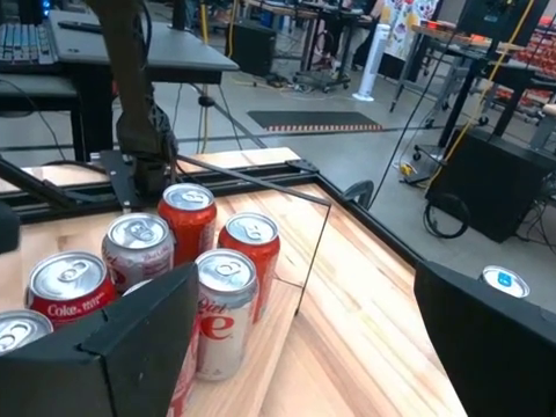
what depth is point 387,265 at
65.5 cm
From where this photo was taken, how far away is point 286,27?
544.1 cm
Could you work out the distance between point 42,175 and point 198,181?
28.5 cm
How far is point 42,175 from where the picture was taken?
69.0 cm
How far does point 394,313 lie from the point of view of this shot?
55.8 cm
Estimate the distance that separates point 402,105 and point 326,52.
126.0 cm
